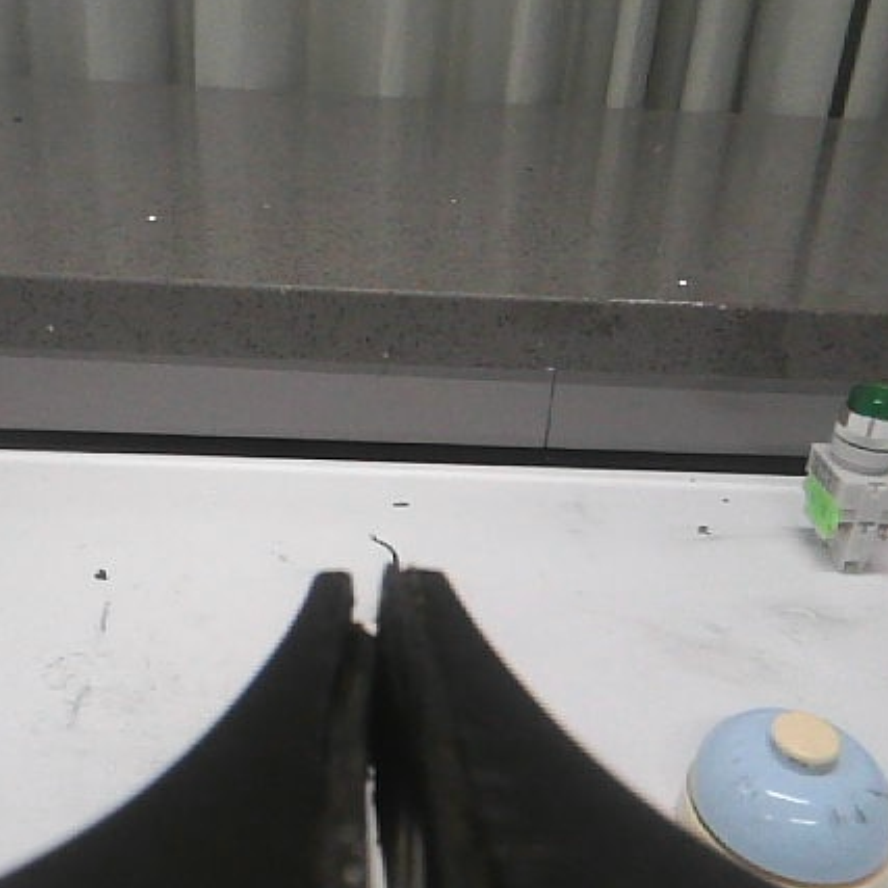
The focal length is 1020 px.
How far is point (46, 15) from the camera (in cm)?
107.4
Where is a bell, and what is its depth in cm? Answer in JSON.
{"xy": [793, 812], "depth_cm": 29.5}
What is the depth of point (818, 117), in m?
1.083
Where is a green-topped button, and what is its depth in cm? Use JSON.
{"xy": [859, 475], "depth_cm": 44.6}
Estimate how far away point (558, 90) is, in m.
1.108
